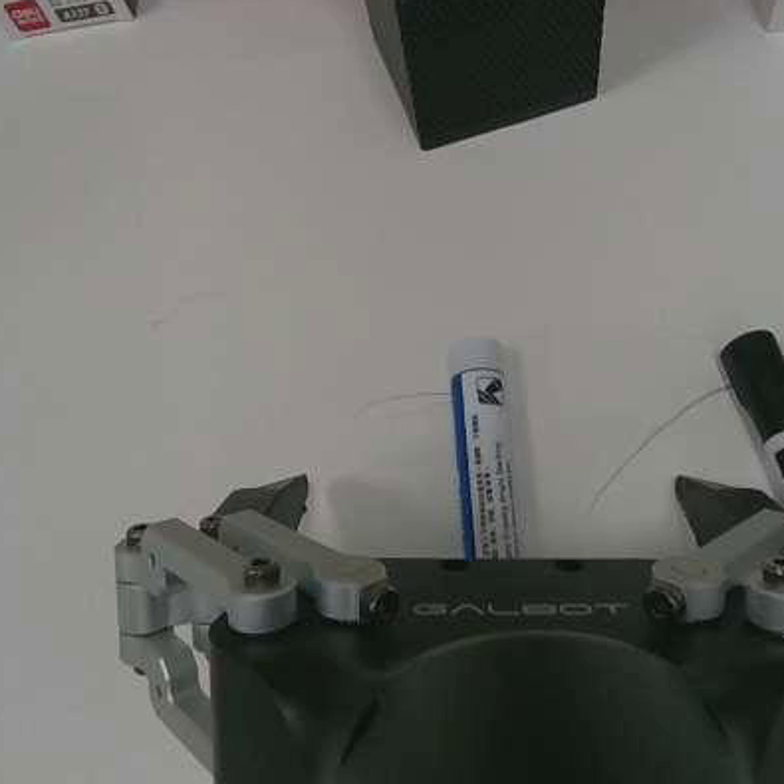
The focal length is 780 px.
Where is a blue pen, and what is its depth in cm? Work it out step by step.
Pixel: (481, 447)
Opposite edges: (454, 452), (512, 448)
Size in pixels = sqrt((512 - 454)^2 + (452 - 448)^2) = 58 px
True size ≈ 1.6 cm
Depth = focal length * true size / size in pixels = 780 * 1.6 / 58 = 21.5 cm
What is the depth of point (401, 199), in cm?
28.1
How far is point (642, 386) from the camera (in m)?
0.24
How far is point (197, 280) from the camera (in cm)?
27.1
